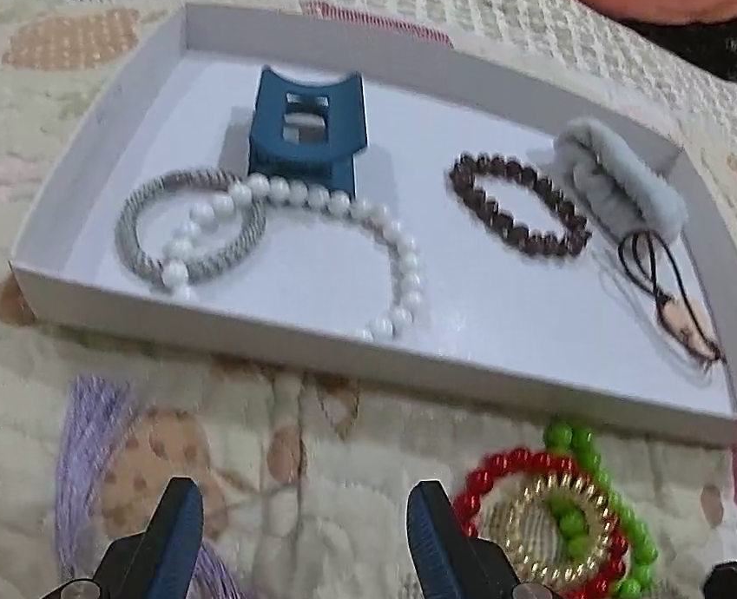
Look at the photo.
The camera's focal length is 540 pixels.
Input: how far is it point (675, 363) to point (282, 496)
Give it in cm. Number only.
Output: 20.2
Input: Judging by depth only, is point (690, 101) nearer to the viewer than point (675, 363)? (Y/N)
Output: N
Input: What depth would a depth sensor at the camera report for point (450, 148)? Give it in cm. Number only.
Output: 28.2
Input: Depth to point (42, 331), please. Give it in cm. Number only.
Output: 17.0
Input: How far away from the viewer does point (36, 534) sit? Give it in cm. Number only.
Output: 13.0
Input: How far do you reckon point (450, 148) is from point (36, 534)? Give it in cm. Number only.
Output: 26.0
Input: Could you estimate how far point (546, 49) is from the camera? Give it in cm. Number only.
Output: 44.3
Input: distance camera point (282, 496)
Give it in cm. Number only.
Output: 15.7
